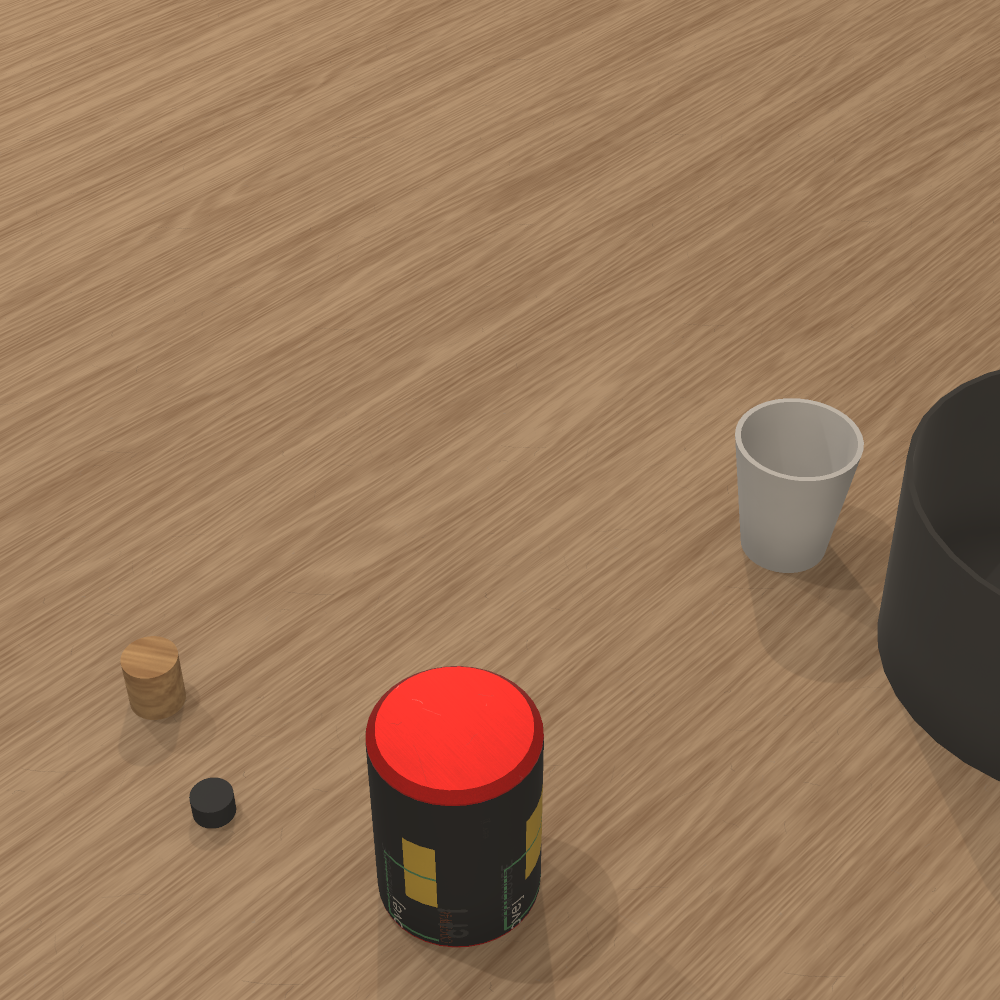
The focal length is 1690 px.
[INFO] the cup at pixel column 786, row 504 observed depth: 34.6 in
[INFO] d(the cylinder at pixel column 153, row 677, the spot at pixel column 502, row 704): 8.1 in
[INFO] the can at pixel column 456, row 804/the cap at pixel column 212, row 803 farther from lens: The cap
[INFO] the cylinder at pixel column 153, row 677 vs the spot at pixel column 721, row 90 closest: The cylinder at pixel column 153, row 677
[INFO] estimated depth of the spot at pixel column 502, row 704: 27.9 in
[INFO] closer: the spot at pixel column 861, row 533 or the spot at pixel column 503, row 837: The spot at pixel column 503, row 837
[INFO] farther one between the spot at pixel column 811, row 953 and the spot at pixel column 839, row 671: The spot at pixel column 839, row 671
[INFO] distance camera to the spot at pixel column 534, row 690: 33.8 in
